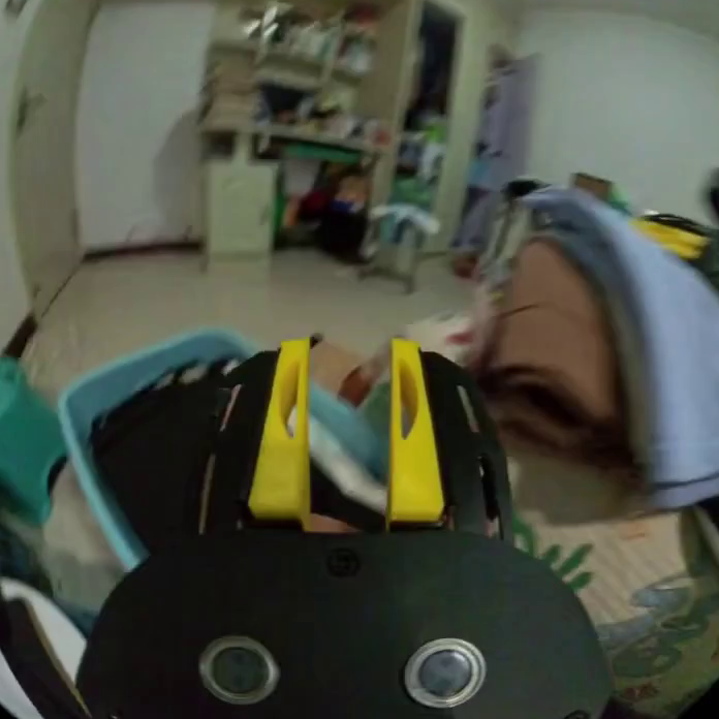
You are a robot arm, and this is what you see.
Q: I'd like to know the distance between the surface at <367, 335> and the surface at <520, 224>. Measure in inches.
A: 59.3 inches
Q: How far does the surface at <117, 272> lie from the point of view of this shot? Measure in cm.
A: 132.6 centimeters
